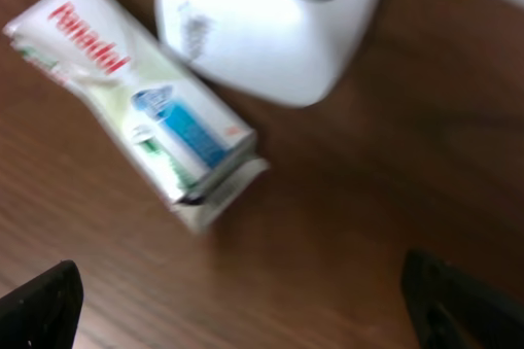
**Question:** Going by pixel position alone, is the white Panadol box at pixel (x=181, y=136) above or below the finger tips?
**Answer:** above

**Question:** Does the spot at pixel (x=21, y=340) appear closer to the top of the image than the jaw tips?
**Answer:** no

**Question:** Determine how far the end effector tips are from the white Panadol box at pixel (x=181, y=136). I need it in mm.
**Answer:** roughly 80 mm

